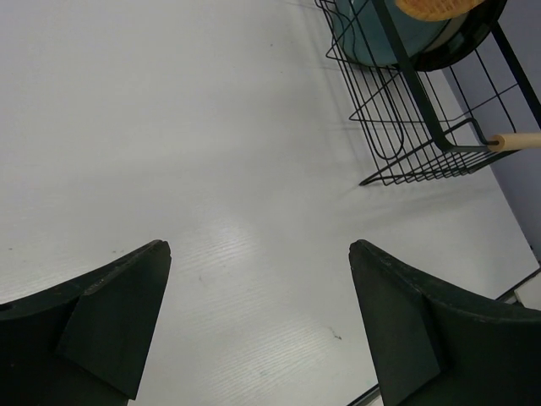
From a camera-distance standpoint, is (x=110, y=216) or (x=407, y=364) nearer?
(x=407, y=364)

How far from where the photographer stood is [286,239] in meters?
0.408

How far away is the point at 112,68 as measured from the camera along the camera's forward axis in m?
0.378

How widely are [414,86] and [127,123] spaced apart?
0.336 m

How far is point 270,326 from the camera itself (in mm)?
362

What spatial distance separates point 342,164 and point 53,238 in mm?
376

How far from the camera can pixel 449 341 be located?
6.8 centimetres

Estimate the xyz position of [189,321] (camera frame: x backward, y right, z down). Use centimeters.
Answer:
(-32.6, -8.2, 11.2)

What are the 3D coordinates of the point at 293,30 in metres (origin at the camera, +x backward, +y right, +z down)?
(-0.554, 0.035, -0.299)

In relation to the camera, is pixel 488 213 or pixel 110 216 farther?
pixel 488 213

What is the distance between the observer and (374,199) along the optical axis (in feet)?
1.654

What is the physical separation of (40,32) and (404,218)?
0.531 m

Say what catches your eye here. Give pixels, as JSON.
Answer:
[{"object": "rack", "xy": [406, 127]}]

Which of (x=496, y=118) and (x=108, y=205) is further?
(x=496, y=118)

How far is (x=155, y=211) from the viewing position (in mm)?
346

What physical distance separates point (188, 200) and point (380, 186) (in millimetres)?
306

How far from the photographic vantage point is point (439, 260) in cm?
52.7

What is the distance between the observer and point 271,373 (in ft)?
1.134
